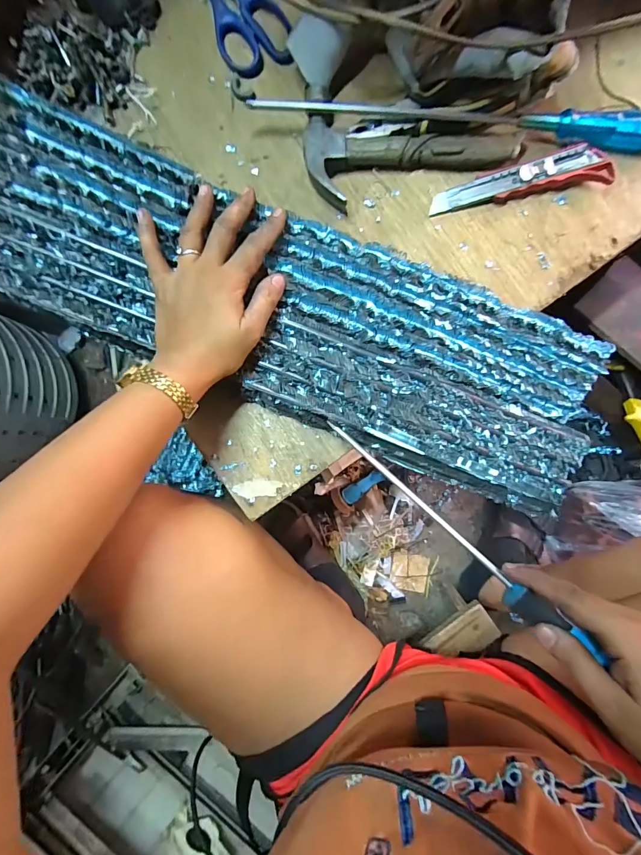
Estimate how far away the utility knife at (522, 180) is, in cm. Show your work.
Opposite edges: (433, 197), (612, 163)
True size across the view ≈ 17.3 cm
Apparent size = √((612 - 433)² + (197 - 163)²) = 182 px
Focal length ≈ 370 px
Distance from the camera = focal length · true size / apparent size = 370 · 17.3 / 182 = 35.2 cm
